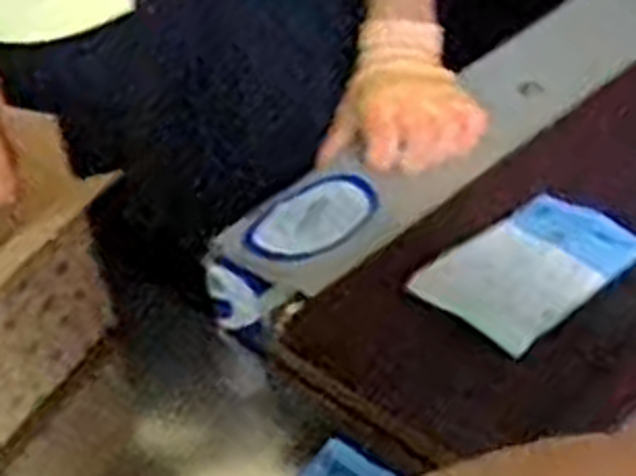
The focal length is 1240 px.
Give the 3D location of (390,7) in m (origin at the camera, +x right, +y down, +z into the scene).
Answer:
(0.055, -0.173, 0.935)

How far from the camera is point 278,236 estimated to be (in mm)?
810

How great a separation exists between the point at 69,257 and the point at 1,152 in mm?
80

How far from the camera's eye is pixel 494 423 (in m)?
0.75

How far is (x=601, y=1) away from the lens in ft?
3.98

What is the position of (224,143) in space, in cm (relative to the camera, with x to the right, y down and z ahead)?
(-6.6, -6.7, 88.5)

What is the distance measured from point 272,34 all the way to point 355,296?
226mm

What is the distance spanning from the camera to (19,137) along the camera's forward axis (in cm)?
78.2

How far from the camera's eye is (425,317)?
73.5 centimetres

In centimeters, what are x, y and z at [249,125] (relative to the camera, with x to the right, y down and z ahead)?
(-4.9, -8.0, 88.8)

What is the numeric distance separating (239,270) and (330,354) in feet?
0.30

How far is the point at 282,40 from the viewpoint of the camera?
87.9 cm

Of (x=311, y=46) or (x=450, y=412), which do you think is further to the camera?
(x=311, y=46)

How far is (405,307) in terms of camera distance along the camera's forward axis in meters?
0.74

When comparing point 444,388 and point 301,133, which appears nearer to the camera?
point 444,388

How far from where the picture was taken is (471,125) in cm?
85.5

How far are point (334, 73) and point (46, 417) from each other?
1.049 feet

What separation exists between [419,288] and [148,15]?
263 millimetres

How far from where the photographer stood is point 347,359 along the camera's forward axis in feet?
2.51

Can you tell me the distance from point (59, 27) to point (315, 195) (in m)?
0.20

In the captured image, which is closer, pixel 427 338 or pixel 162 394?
pixel 427 338
